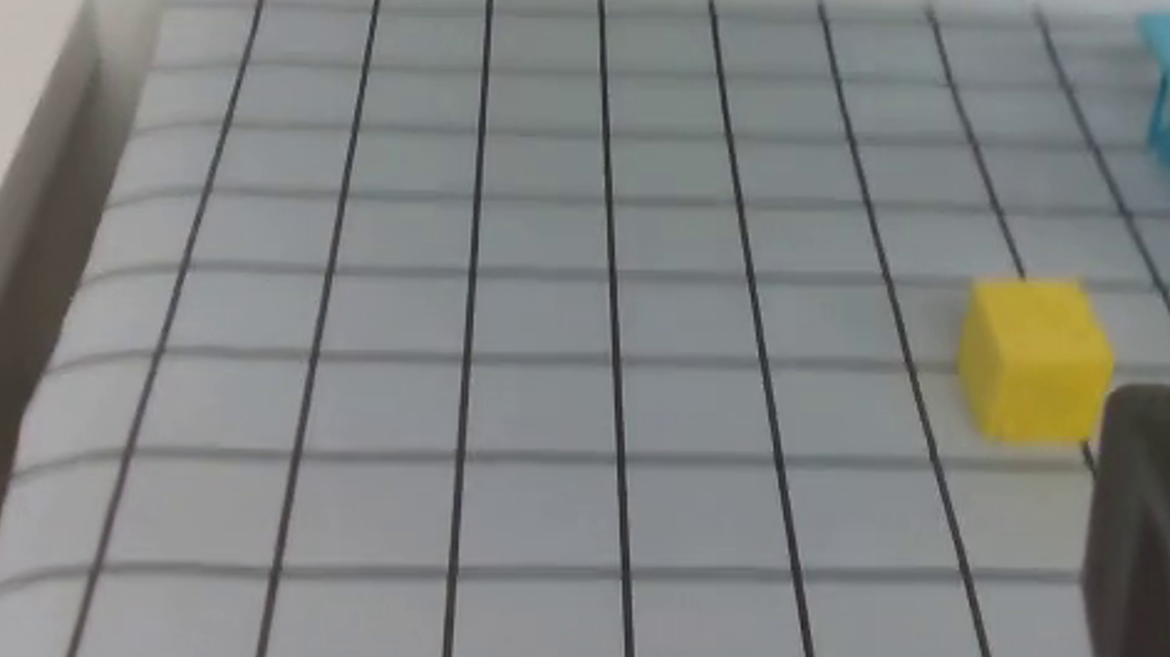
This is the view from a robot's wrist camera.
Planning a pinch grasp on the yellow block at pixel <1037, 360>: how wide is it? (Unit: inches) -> Close to 2.1 in.
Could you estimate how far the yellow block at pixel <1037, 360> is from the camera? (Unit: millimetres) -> Roughly 492 mm from the viewpoint.
